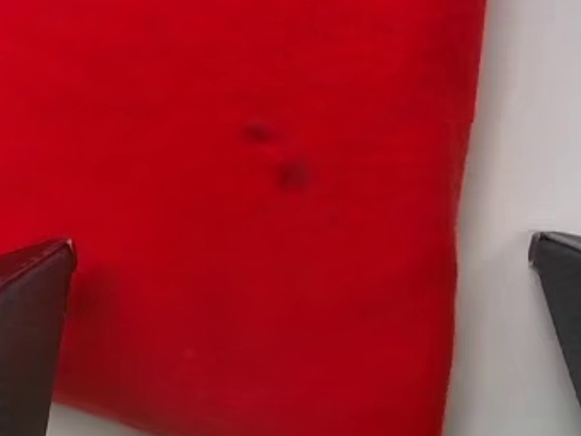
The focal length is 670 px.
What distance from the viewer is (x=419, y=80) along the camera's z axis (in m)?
0.10

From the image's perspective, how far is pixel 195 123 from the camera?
0.11 meters

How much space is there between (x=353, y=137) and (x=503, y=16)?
35 mm

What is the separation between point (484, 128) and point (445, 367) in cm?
3.8

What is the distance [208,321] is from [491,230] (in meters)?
0.04

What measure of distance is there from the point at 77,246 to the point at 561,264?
68 millimetres

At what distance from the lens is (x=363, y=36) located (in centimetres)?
10.3

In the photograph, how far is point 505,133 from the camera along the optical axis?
109mm

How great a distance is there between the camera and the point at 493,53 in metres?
0.11

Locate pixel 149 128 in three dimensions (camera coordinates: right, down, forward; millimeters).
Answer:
(-23, -14, 107)

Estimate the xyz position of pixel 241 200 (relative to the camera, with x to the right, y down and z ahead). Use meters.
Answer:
(-0.008, -0.003, 0.100)

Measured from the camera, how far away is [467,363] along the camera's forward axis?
0.321ft

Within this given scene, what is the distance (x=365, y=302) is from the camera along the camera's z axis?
3.62 inches

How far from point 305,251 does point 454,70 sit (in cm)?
3.5

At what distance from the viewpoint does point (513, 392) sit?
0.10 meters

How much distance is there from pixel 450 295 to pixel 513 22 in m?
0.05

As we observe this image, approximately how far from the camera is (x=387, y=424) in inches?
3.40

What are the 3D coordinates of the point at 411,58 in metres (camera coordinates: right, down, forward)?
(0.018, -0.023, 0.101)
